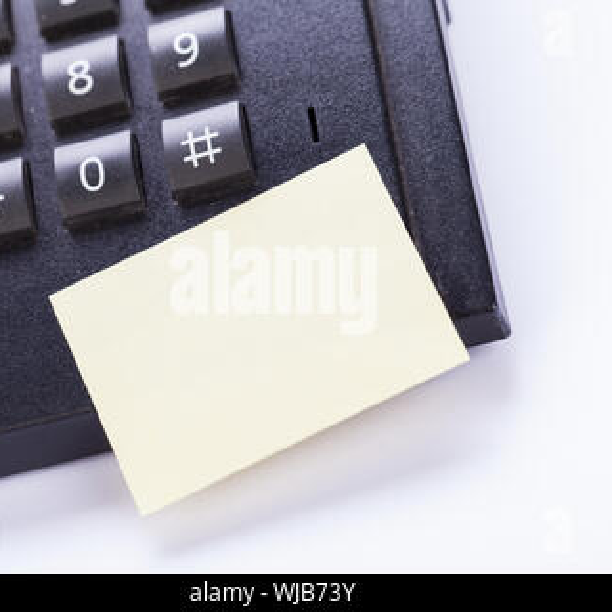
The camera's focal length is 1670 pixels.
Prompt: In this image, is the button labeled 9 narrower than 30 millimetres? Yes or no?
Response: Yes

Prompt: Looking at this picture, how long is the yellow sticky note at 255,331 (millimeters)? A rough figure will do.
Response: Approx. 51 millimetres

Prompt: How wide is the number button at 209,153 from the gripper's point of view (millimeters)? A rough figure will do.
Response: Approx. 15 millimetres

Prompt: What's the button labeled 8's width (millimeters)? A rough figure will do.
Response: Approx. 15 millimetres

